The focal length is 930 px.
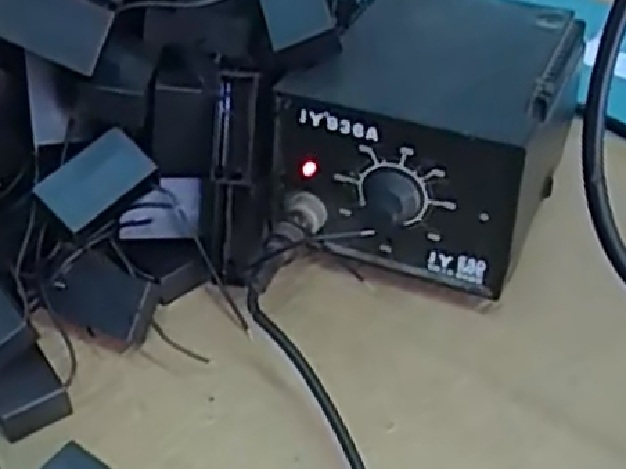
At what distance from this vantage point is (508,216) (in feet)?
1.30

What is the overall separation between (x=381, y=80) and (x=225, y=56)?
7.7cm

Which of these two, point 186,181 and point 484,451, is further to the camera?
point 186,181

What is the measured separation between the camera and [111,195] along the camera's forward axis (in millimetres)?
397

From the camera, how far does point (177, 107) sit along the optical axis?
0.41 meters

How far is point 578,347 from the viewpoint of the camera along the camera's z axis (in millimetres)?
415

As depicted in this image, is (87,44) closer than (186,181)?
Yes

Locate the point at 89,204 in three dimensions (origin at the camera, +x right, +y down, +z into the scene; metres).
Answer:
(-0.095, -0.013, 0.396)

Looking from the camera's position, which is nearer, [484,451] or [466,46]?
[484,451]

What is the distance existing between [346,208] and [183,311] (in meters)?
0.09

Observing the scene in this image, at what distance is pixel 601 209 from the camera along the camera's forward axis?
0.30 meters

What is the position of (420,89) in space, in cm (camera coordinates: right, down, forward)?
(4.7, -6.3, 41.3)

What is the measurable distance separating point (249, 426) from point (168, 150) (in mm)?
129

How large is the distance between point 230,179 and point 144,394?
0.10m

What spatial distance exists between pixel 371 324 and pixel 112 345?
11.9 centimetres

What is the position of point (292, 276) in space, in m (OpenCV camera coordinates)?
(-0.010, 0.020, 0.450)

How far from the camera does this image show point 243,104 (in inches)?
16.34

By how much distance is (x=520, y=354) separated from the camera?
0.42 m

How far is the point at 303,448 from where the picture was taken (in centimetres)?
37.6

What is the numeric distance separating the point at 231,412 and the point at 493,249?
0.13 meters

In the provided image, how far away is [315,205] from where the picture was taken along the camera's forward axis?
433mm
